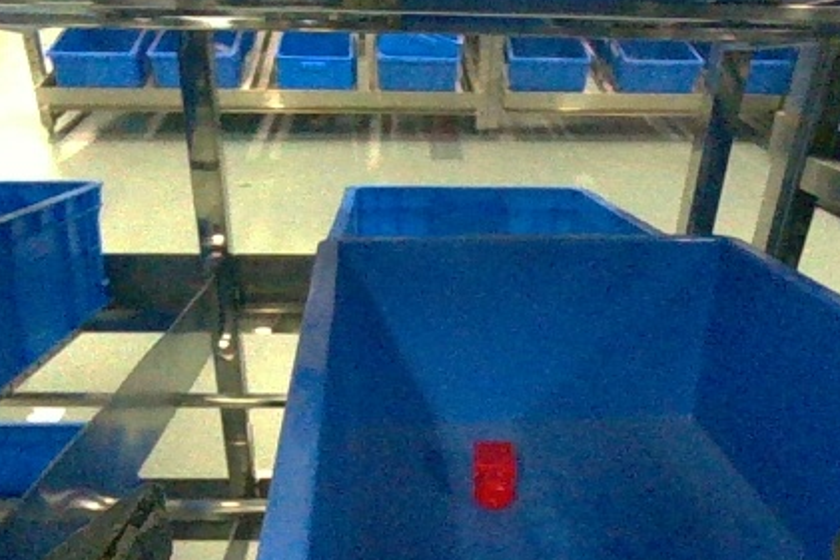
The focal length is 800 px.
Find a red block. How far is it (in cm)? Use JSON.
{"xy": [495, 473], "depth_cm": 58.9}
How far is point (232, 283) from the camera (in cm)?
110.3
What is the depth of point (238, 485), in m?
1.270
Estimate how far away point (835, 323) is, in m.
0.524
